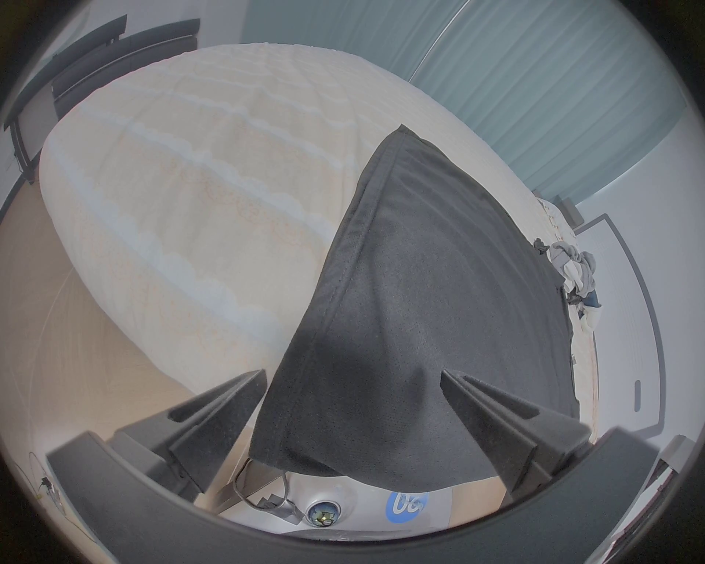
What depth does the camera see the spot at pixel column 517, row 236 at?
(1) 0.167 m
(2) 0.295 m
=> 2
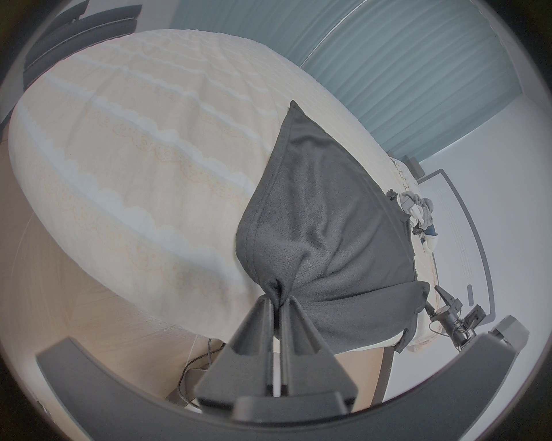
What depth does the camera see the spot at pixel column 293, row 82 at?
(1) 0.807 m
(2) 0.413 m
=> 2
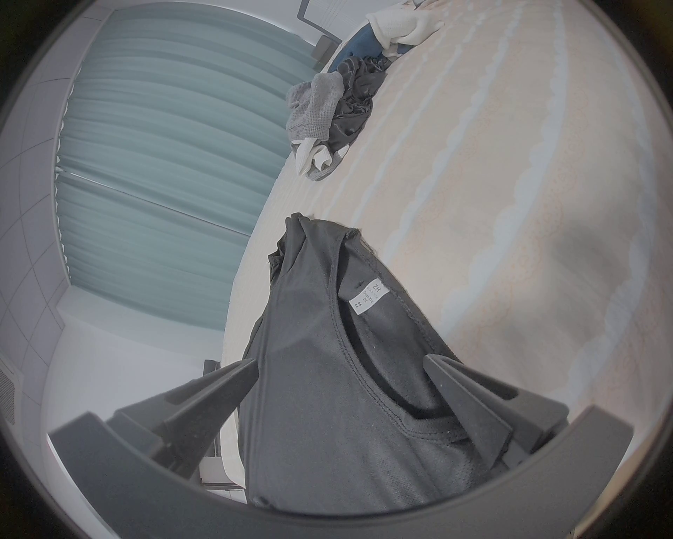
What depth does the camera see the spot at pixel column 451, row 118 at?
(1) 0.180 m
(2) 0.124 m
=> 2
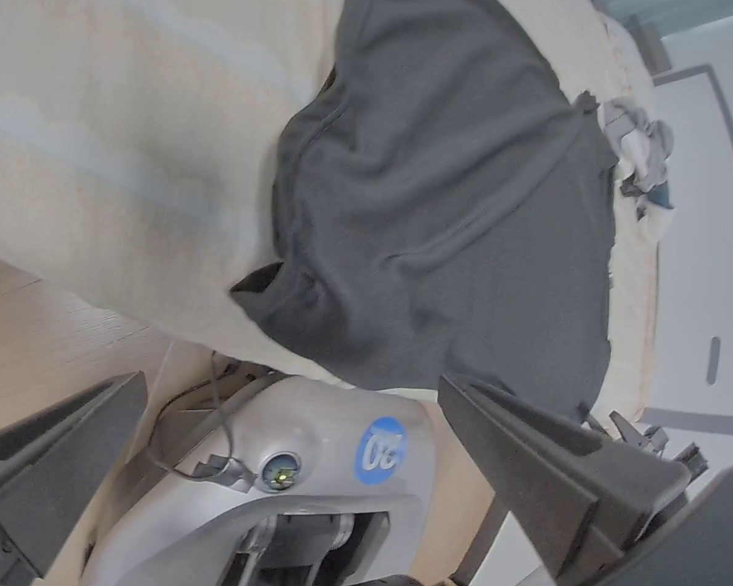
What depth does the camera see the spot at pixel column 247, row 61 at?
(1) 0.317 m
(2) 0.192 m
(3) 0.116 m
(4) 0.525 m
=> 3
